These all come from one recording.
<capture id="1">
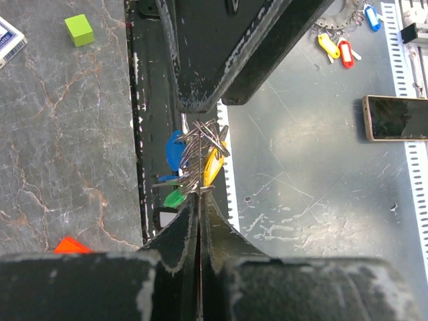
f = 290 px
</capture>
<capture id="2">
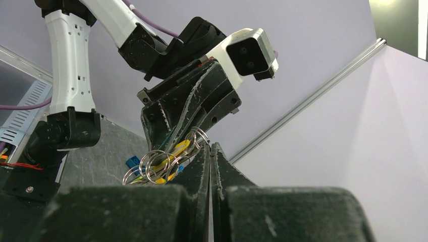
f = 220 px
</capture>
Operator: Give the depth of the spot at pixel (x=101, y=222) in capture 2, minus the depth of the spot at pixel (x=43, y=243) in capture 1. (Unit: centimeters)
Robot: -30 cm.
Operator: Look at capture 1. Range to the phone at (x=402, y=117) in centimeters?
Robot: About 52 cm.
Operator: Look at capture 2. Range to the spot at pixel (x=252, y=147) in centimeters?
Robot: About 107 cm.
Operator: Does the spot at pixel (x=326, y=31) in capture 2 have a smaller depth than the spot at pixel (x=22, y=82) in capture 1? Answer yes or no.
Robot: No.
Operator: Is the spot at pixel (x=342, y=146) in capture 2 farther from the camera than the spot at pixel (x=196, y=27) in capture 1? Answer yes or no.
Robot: Yes.
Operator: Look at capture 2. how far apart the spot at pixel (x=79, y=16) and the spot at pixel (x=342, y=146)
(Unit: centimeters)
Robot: About 91 cm.
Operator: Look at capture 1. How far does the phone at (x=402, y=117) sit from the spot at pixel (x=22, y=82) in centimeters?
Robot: About 59 cm.
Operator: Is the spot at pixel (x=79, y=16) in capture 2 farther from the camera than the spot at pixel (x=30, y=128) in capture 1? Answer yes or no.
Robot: Yes.
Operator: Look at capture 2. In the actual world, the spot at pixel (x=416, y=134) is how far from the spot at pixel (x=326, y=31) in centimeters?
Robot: About 46 cm.
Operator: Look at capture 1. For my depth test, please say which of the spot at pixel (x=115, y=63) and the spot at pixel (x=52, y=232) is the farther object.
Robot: The spot at pixel (x=115, y=63).
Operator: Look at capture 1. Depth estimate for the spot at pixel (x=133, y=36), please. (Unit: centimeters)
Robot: About 39 cm.
